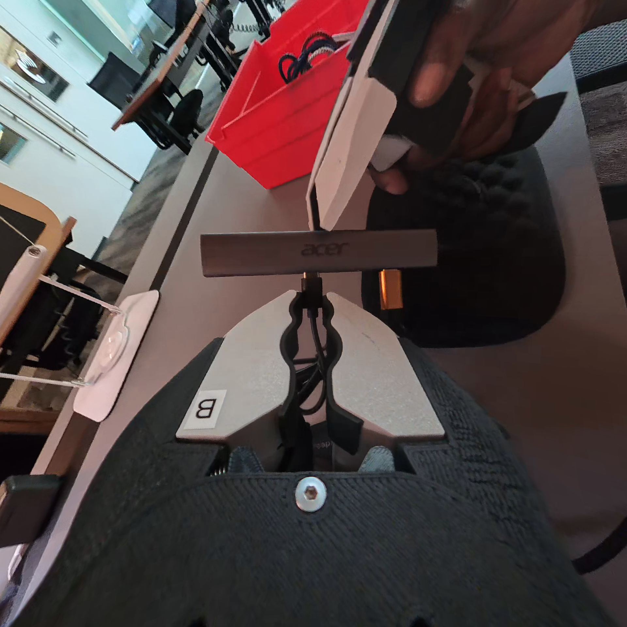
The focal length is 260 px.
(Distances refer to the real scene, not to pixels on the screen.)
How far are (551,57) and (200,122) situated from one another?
466.5cm

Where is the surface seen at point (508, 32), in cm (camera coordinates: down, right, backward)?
(-12.9, 9.0, -12.1)

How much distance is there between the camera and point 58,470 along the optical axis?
0.42 meters

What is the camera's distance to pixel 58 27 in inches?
144.29

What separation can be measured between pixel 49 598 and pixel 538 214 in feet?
0.80

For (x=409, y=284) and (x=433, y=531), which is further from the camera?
(x=409, y=284)

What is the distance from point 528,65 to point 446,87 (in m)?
0.08

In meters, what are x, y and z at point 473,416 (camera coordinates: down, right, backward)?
(0.027, 0.042, -0.070)

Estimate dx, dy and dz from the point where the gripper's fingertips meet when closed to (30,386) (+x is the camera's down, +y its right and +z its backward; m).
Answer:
(0.892, -3.421, -3.030)

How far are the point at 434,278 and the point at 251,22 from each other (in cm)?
539.6

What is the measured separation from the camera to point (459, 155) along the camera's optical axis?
15.9 centimetres

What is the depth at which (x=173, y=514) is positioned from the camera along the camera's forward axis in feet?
0.15

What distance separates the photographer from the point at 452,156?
0.16 metres

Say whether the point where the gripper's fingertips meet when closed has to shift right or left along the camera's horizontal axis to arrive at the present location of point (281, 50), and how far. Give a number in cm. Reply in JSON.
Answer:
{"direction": "left", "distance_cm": 4.6}

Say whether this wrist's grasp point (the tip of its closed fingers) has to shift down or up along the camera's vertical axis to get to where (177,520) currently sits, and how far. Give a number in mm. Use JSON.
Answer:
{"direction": "down", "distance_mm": 41}

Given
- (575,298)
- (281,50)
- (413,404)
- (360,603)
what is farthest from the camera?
(281,50)

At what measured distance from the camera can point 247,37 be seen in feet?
11.93

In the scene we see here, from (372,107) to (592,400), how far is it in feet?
0.57

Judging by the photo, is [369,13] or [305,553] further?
[369,13]

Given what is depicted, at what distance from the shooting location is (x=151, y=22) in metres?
4.00

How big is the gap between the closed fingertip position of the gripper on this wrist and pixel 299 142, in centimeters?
25.0

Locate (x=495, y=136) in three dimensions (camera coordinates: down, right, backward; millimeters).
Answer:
(-100, 103, -148)

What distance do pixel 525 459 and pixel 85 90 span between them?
6.09 metres

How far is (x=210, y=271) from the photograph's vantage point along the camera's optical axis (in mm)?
127

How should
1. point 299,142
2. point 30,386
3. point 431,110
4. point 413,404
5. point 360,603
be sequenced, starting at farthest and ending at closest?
1. point 30,386
2. point 299,142
3. point 431,110
4. point 413,404
5. point 360,603

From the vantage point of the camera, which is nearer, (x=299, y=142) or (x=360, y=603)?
(x=360, y=603)

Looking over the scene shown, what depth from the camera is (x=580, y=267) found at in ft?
0.51
